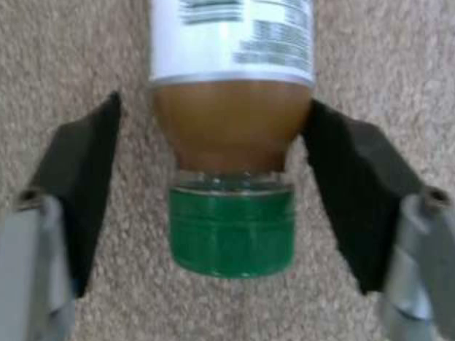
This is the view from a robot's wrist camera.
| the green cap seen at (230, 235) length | 3.6 centimeters |
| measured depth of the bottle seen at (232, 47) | 10.1 centimeters |
